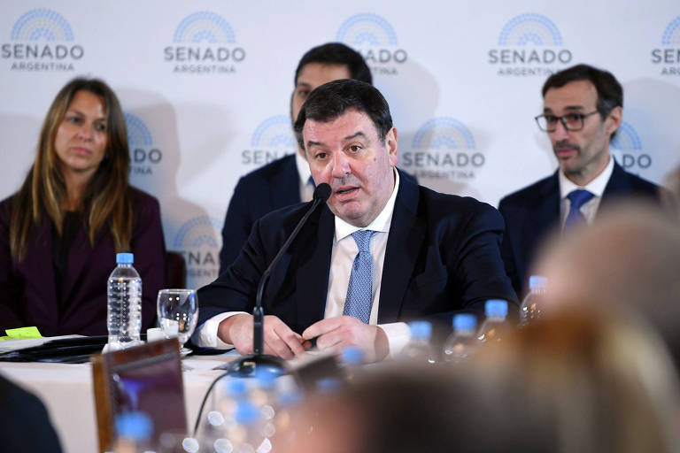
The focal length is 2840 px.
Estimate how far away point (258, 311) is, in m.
5.74
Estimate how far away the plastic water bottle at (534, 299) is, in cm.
643.1
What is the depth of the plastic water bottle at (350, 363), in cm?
296.2
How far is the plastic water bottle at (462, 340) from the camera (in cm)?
583.0
